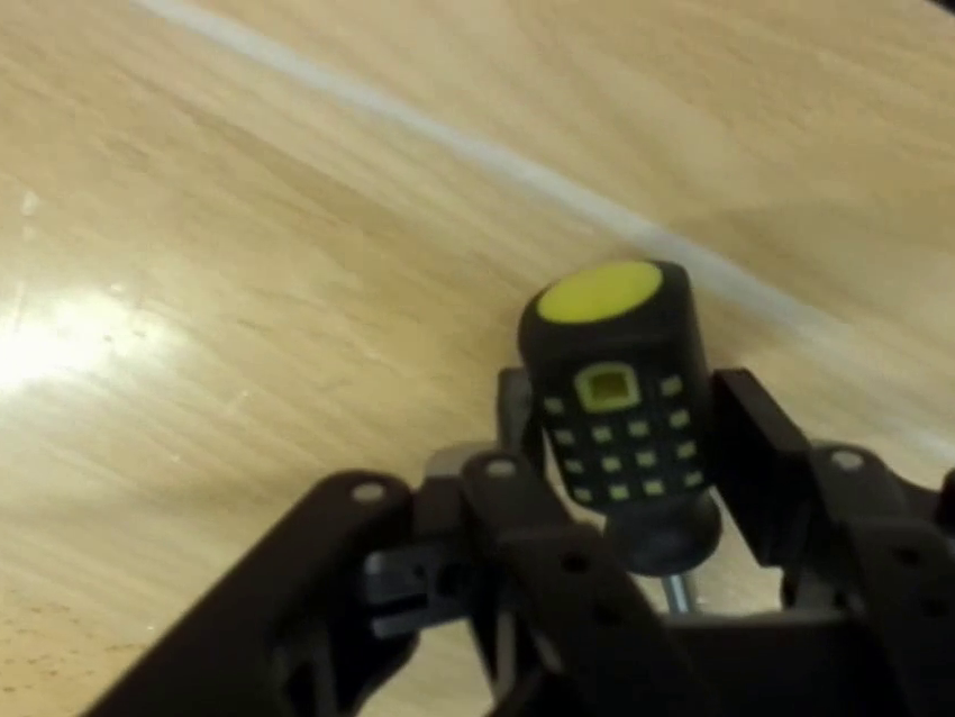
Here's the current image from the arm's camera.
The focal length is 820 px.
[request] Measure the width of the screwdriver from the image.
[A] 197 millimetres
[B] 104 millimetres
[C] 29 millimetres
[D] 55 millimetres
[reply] C
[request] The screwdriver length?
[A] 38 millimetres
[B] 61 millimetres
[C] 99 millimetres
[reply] B
